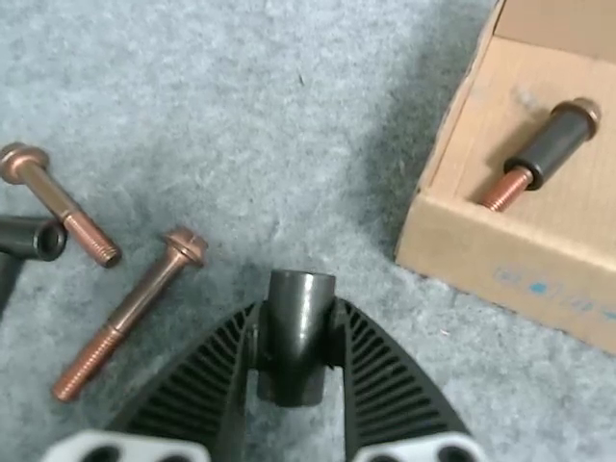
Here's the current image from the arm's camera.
Seen from the camera, the held sleeve at x=295, y=361 lies at a depth of 120 millimetres.
From the lens, point x=378, y=382 is about 94 millimetres away.
Point x=486, y=80 sits 214 millimetres from the camera.
The distance between the lens and point x=444, y=207 is 125 millimetres.
In the real scene, the held sleeve at x=295, y=361 and point x=378, y=382 are separated by 32 millimetres, point to point.
